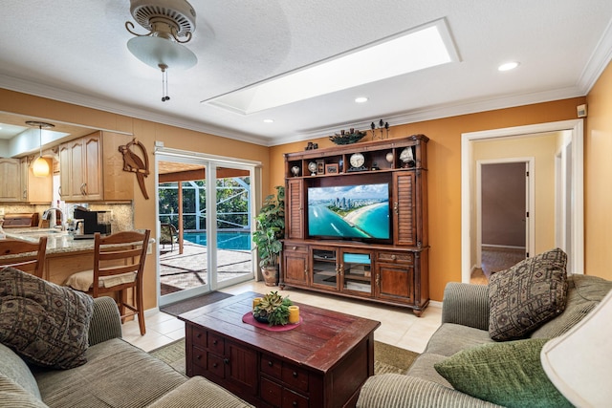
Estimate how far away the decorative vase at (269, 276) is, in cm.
476.6
